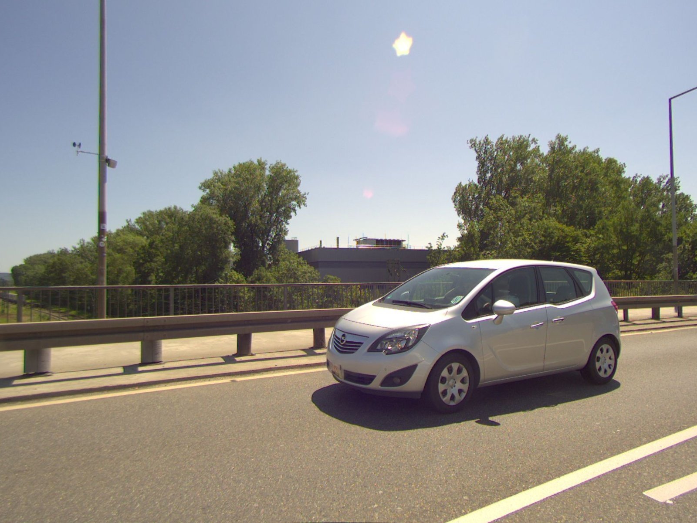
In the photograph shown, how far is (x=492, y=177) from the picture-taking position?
72.6 m

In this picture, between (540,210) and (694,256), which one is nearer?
(694,256)

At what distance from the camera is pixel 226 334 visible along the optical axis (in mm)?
8120

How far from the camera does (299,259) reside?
210ft

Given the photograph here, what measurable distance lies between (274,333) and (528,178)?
7053 cm

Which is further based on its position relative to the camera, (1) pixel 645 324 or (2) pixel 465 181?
(2) pixel 465 181

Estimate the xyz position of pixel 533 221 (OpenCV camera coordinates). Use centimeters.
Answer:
(2223, -459, 5179)

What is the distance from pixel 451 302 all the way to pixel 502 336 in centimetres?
67

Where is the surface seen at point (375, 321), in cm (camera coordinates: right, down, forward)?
(32, 67, 501)

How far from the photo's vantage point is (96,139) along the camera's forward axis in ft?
27.3

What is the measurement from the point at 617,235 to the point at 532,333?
52.1 m

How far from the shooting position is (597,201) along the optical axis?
6627cm

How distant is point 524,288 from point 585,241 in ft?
178

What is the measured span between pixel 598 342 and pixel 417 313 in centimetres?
267

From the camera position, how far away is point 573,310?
5.48 m

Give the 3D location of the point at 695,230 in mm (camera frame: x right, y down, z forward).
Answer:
(32925, -2818, 41071)

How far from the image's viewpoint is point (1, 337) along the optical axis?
4.87m

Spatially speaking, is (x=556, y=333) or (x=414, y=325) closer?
(x=414, y=325)

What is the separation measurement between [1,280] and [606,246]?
56.0 meters

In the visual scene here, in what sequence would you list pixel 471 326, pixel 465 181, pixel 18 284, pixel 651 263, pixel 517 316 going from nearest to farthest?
pixel 471 326, pixel 517 316, pixel 18 284, pixel 651 263, pixel 465 181

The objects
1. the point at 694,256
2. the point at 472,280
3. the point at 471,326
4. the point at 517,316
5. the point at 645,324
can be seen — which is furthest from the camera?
the point at 694,256

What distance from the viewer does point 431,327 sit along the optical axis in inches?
183

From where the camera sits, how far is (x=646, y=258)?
46818mm
